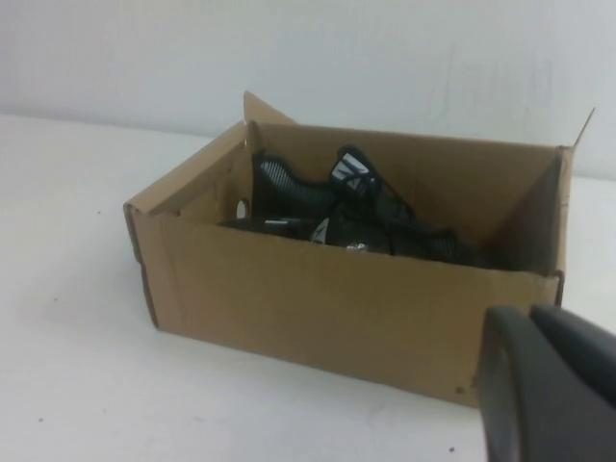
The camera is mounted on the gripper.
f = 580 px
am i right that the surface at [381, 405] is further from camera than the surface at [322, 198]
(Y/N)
N
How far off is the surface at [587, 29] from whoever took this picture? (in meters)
0.671 m
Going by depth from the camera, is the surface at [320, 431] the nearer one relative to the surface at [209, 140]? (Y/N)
Y
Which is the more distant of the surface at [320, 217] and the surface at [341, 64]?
The surface at [341, 64]
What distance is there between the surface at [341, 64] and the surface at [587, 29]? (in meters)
0.305 m
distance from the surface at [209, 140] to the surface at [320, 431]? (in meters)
0.634 m
